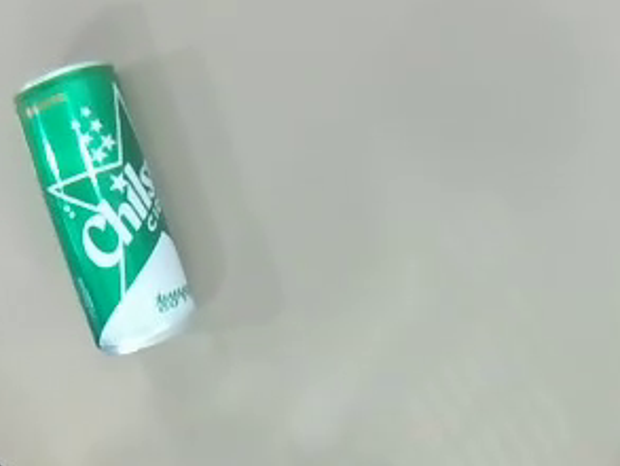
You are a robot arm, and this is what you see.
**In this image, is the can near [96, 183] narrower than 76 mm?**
yep

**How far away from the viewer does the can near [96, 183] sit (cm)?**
The depth is 32.7 cm.

